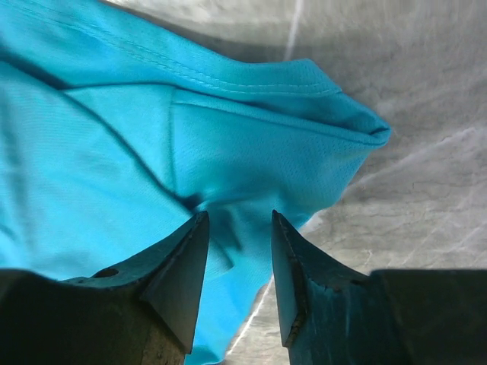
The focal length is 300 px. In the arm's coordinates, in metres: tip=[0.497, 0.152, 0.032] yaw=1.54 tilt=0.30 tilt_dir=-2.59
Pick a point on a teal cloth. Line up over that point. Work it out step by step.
Teal cloth: at (134, 129)
Spot straight below the gripper: (239, 215)
Error right in the picture ≈ -0.048 m
Error up in the picture ≈ 0.042 m
Picture right, in the arm's axes = (cos(yaw), sin(yaw)) = (cos(1.54), sin(1.54)) = (0.031, 1.000)
Picture up, in the arm's axes = (-sin(yaw), cos(yaw)) = (-1.000, 0.031)
Move = error right * picture right + error up * picture up = -0.048 * (0.031, 1.000) + 0.042 * (-1.000, 0.031) = (-0.043, -0.047) m
Goal = tip + move = (0.497, 0.152) + (-0.043, -0.047) = (0.454, 0.105) m
Length of the move = sqrt((-0.043)^2 + (-0.047)^2) = 0.064 m
Lined up to begin with (within 0.02 m)? 0.064 >= 0.02, so no
